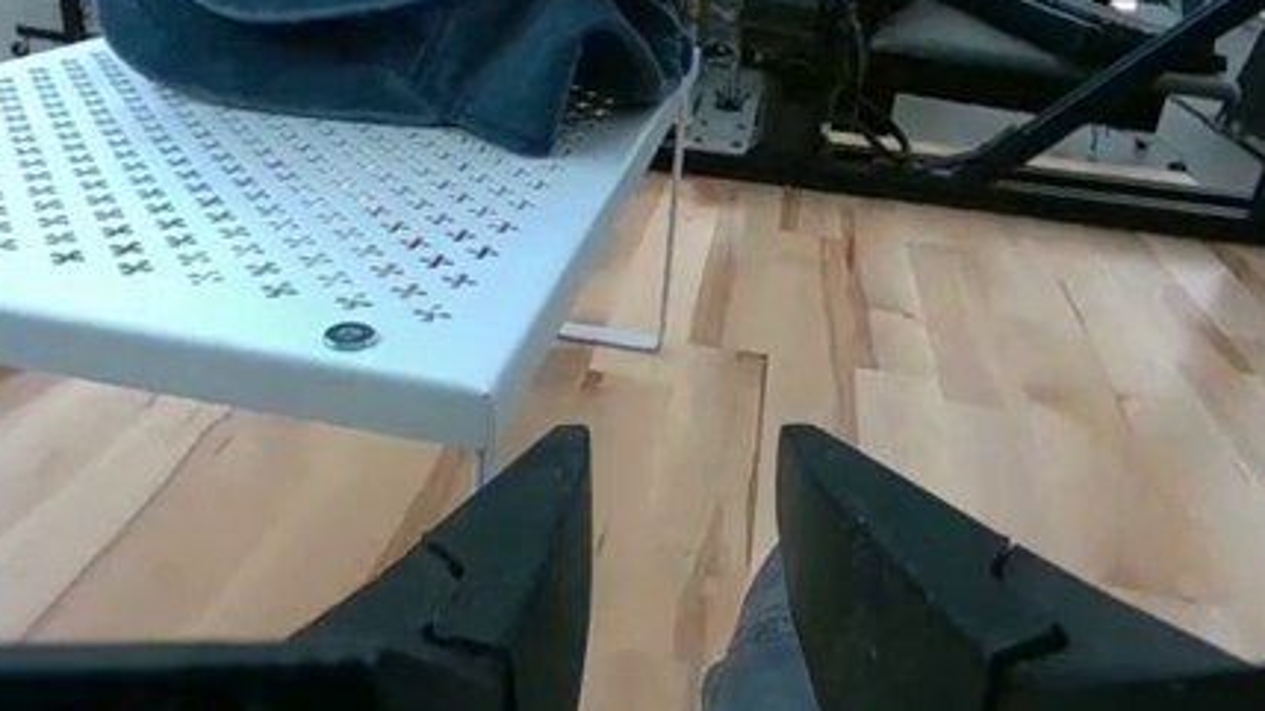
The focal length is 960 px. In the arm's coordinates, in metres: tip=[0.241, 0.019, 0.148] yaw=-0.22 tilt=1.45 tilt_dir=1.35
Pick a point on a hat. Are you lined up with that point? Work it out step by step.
Hat: at (470, 60)
Going straight down, the gripper lands: below the picture
Gap right in the picture: about -0.052 m
Gap up in the picture: about 0.216 m
Picture right, in the arm's axes = (cos(yaw), sin(yaw)) = (cos(-0.22), sin(-0.22)) = (0.976, -0.218)
Picture up, in the arm's axes = (-sin(yaw), cos(yaw)) = (0.218, 0.976)
Move = gap right * picture right + gap up * picture up = -0.052 * (0.976, -0.218) + 0.216 * (0.218, 0.976) = (-0.004, 0.222) m
New position = tip + move = (0.241, 0.019) + (-0.004, 0.222) = (0.237, 0.241) m
Distance to move = sqrt((-0.004)^2 + 0.222^2) = 0.222 m
Lined up (within 0.02 m)? 0.222 >= 0.02, so no
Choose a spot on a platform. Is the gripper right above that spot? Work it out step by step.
Platform: at (39, 216)
Going straight down, the gripper lands: below the picture
Gap right in the picture: about -0.133 m
Gap up in the picture: about 0.104 m
Picture right, in the arm's axes = (cos(yaw), sin(yaw)) = (cos(-0.22), sin(-0.22)) = (0.976, -0.218)
Picture up, in the arm's axes = (-sin(yaw), cos(yaw)) = (0.218, 0.976)
Move = gap right * picture right + gap up * picture up = -0.133 * (0.976, -0.218) + 0.104 * (0.218, 0.976) = (-0.107, 0.130) m
New position = tip + move = (0.241, 0.019) + (-0.107, 0.130) = (0.134, 0.149) m
Distance to move = sqrt((-0.107)^2 + 0.130^2) = 0.168 m
Lined up (within 0.02 m)? 0.168 >= 0.02, so no
